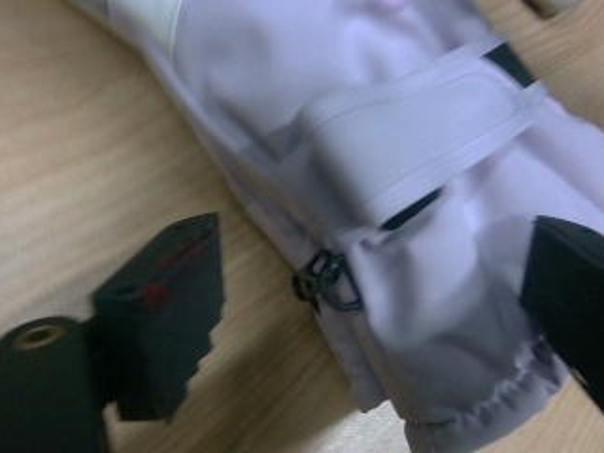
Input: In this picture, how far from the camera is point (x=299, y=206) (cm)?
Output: 9.2
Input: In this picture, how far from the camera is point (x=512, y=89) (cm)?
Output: 10.3
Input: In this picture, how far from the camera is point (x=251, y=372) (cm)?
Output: 12.7
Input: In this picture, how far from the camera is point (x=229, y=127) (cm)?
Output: 10.8
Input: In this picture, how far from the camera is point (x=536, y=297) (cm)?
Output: 8.6
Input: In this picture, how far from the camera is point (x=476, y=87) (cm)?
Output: 9.8
